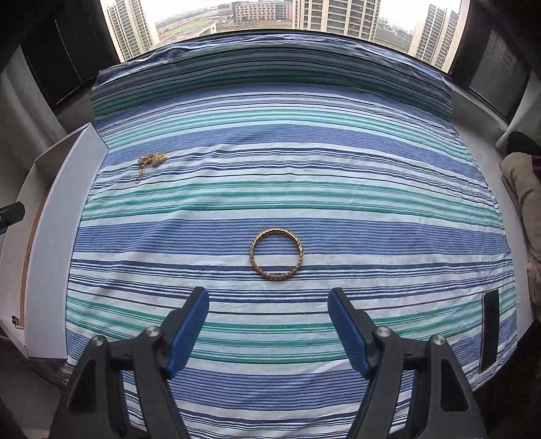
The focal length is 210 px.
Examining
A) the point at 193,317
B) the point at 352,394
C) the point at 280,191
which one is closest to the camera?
the point at 193,317

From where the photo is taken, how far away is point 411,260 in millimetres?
238

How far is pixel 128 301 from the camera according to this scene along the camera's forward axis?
21.7cm

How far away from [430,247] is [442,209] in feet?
0.309

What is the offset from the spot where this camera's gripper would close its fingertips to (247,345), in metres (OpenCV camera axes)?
(-0.025, 0.087, 0.070)

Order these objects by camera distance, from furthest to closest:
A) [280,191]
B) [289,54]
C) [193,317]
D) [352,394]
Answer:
[289,54]
[280,191]
[352,394]
[193,317]

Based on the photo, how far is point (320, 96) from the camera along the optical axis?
0.406 m

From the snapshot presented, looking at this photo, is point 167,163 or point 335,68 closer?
point 167,163

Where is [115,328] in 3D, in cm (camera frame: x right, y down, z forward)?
(-20.7, 13.0, 19.9)

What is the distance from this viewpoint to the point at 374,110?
395 millimetres

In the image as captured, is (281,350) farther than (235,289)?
No

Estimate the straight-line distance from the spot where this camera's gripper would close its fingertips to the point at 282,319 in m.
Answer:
0.105

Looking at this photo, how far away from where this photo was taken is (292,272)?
0.236 meters

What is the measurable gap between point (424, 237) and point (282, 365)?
268mm

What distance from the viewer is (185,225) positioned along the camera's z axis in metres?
0.264

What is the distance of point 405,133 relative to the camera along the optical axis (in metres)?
0.366

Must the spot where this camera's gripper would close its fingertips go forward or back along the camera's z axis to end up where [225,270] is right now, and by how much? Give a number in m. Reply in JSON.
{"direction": "forward", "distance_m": 0.109}

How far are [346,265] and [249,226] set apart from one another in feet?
0.431

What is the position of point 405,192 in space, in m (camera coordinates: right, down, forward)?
(0.226, -0.064, 0.286)

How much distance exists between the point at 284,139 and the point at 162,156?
8.59 inches

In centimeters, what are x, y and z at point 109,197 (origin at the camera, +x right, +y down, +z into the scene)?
(-29.3, -6.4, 29.4)

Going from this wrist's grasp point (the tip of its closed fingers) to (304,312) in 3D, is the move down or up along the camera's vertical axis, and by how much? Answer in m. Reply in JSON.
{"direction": "down", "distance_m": 0.054}

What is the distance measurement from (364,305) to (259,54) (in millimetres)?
570

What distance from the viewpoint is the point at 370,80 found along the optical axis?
0.420m

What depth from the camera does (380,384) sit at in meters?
0.046

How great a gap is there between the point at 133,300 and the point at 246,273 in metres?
0.158
